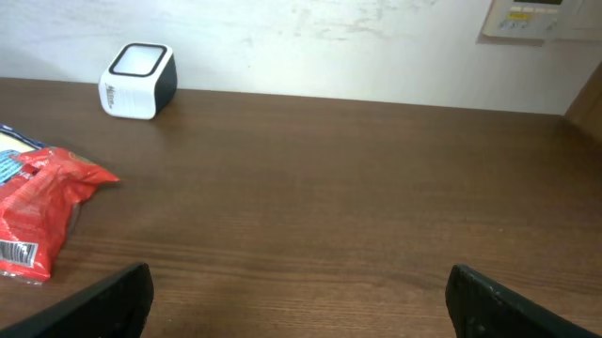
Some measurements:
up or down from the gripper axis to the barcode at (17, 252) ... Down.
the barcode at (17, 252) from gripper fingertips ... 28 centimetres.
